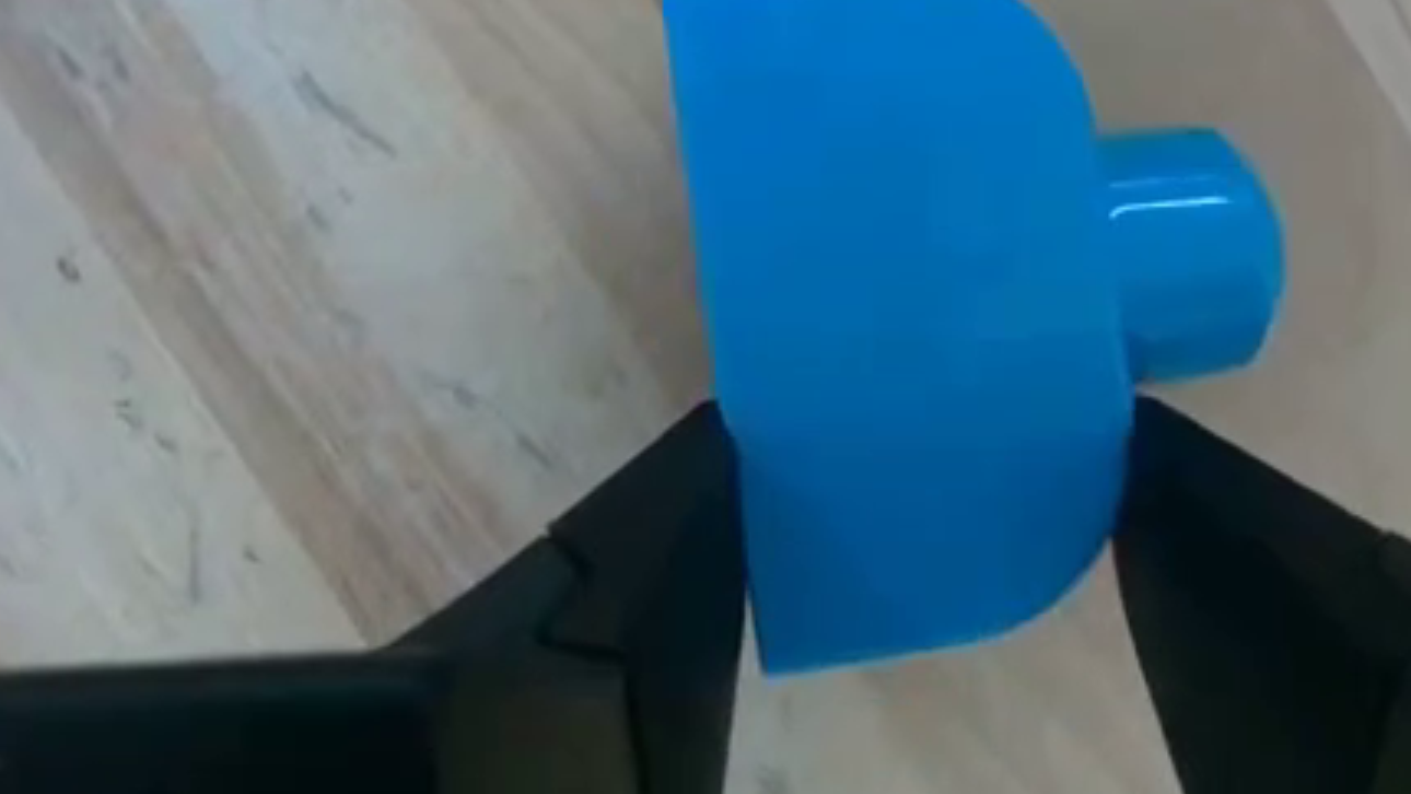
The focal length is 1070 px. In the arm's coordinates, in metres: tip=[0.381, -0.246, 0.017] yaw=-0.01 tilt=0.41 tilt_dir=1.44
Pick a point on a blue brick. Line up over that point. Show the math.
Blue brick: pixel (904, 290)
Spot straight below the gripper: (927, 435)
Offset right in the picture ≈ -0.004 m
Offset up in the picture ≈ 0.015 m
Picture right, in the arm's axes = (cos(yaw), sin(yaw)) = (cos(-0.01), sin(-0.01)) = (1.000, -0.010)
Picture up, in the arm's axes = (-sin(yaw), cos(yaw)) = (0.010, 1.000)
Move = offset right × picture right + offset up × picture up = -0.004 × (1.000, -0.010) + 0.015 × (0.010, 1.000) = (-0.004, 0.015) m
New position = tip + move = (0.381, -0.246) + (-0.004, 0.015) = (0.377, -0.231) m
Distance to move = √((-0.004)² + 0.015²) = 0.016 m
Lined up already (within 0.02 m)? 0.016 < 0.02, so yes
